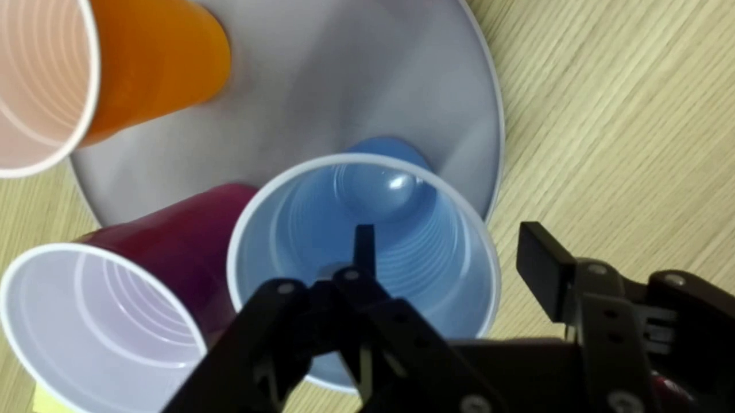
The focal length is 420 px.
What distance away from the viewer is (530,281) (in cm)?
15.6

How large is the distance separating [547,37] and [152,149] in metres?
0.24

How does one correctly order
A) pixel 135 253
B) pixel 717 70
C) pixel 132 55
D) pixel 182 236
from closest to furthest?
pixel 132 55 → pixel 135 253 → pixel 182 236 → pixel 717 70

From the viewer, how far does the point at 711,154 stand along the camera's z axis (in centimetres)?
22.8

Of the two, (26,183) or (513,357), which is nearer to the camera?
(513,357)

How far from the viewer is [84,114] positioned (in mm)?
134

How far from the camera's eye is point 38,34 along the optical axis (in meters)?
0.19

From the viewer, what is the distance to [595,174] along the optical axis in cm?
24.0

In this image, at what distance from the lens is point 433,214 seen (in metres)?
0.24

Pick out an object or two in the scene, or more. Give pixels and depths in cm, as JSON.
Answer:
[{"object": "maroon cup", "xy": [171, 236], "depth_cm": 18.9}]

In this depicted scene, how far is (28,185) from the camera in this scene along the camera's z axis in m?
0.30

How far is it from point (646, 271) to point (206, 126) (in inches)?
11.06

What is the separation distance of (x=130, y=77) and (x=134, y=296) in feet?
0.39

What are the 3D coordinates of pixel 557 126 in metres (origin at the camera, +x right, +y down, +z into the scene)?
(0.104, -0.045, 0.235)

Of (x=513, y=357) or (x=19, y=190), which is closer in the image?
(x=513, y=357)

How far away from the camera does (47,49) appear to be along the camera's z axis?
0.19 meters

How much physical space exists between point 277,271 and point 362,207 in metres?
0.09

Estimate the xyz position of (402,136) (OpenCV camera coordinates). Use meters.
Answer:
(0.019, -0.041, 0.246)
